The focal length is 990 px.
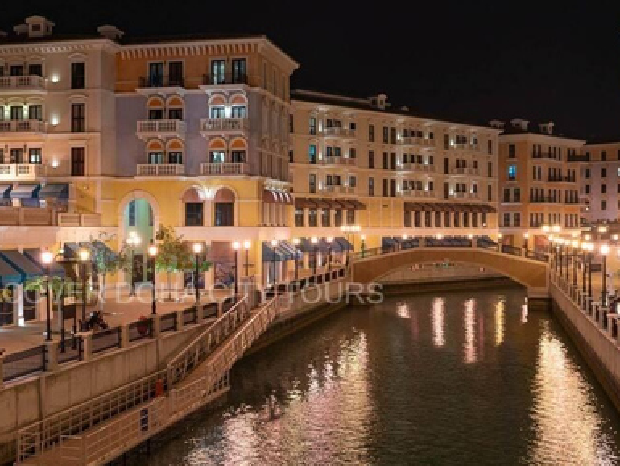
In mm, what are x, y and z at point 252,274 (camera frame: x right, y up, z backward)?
(-4134, -2961, -69869)

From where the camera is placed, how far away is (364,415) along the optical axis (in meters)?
36.9

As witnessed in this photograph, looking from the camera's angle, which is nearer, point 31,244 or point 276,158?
point 31,244

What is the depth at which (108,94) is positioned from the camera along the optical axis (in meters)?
67.6

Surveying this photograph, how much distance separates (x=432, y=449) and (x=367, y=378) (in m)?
14.2

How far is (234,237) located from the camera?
68.8 m

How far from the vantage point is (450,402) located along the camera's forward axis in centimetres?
3984

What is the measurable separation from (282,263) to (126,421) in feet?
167

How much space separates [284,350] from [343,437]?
22.2 metres

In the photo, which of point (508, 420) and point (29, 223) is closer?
point (508, 420)

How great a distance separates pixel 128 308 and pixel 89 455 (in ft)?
86.5

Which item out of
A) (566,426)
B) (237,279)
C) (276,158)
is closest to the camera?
(566,426)

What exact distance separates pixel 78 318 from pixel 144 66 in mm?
27525

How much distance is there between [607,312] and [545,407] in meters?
8.76

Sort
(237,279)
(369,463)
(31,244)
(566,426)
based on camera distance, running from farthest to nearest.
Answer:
1. (237,279)
2. (31,244)
3. (566,426)
4. (369,463)

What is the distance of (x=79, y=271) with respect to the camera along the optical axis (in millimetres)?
42249

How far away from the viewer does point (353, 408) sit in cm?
3818

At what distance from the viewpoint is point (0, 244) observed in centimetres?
4256

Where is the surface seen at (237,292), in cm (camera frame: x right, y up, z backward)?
(-426, -348, -5766)

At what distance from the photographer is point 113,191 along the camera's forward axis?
6794 centimetres

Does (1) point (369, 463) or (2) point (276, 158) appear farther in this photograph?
(2) point (276, 158)

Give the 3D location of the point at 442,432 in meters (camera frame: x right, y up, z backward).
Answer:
(4.39, -6.72, -34.02)

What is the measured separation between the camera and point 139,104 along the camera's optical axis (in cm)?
6860
